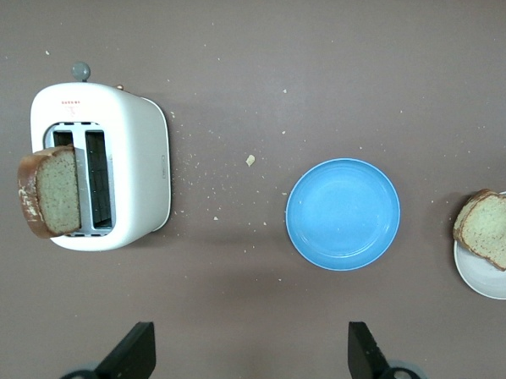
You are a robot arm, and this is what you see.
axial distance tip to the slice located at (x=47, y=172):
215 millimetres
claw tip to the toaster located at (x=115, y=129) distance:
353 millimetres
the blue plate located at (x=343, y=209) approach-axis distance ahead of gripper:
423 millimetres
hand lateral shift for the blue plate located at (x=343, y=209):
133 millimetres right
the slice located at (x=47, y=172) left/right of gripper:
left
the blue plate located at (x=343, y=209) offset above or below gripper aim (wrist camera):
17 millimetres up
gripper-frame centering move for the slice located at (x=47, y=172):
248 millimetres left, 81 millimetres up
